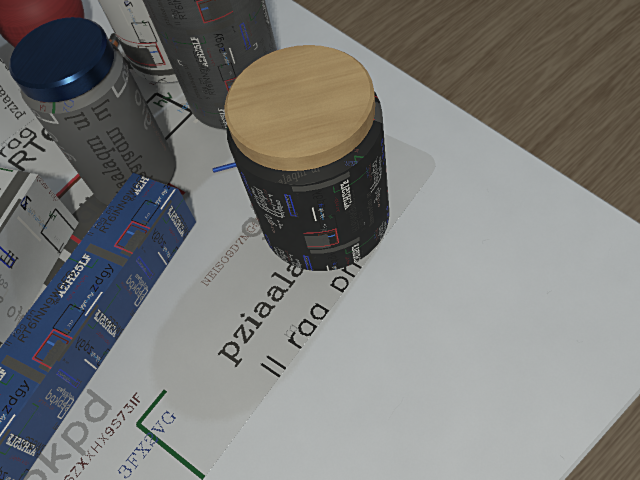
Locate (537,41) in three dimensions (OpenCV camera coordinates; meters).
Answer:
(0.577, -0.527, 1.690)

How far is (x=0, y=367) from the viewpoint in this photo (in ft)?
1.221

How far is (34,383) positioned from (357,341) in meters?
0.190

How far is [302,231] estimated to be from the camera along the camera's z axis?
14.90 inches

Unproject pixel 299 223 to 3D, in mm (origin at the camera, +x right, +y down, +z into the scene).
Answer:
(-12, -10, 371)

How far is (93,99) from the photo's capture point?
385mm

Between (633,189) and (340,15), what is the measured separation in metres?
0.940

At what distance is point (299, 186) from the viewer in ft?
1.113

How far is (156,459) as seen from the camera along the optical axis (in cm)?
37.5

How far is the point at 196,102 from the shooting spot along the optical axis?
481 mm

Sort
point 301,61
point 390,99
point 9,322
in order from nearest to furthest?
point 301,61 → point 9,322 → point 390,99

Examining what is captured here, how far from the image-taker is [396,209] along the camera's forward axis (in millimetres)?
444

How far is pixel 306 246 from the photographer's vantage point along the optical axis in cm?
39.3

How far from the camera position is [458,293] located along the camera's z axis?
0.405m

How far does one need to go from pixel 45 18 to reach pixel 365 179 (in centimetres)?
34.3

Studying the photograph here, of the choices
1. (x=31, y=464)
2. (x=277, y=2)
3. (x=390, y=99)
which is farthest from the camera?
(x=277, y=2)

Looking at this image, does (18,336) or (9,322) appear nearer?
(18,336)

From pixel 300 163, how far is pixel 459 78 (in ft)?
4.703

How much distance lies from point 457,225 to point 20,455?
1.001ft

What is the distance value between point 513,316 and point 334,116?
0.169 metres

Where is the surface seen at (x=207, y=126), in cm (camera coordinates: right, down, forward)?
(-9.0, -9.1, 50.9)

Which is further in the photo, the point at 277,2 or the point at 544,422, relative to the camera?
the point at 277,2
